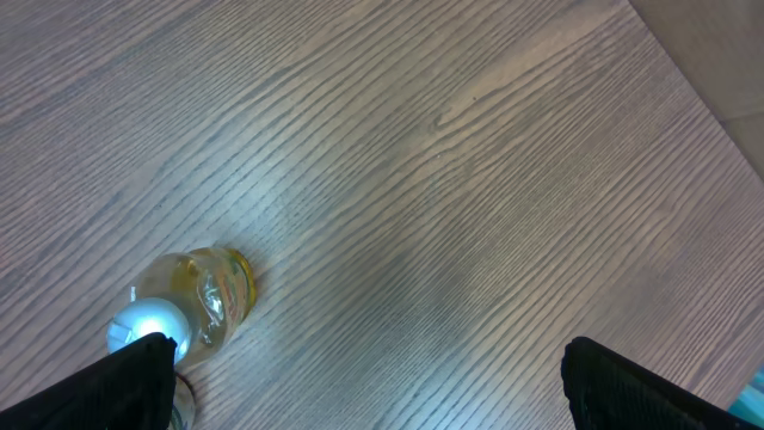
### sideways offset the bottle near (192,292) vs gripper
[mm] Use a full sentence.
The arm's lateral step to align the jaws with the bottle near (192,292) is 91 mm to the left.

### How far ahead of your fingertips is the bottle near (192,292), counting only the way the gripper faces? [mm] Use a full sentence.
For the fingertips to be even with the bottle near (192,292), the arm must advance 83 mm.

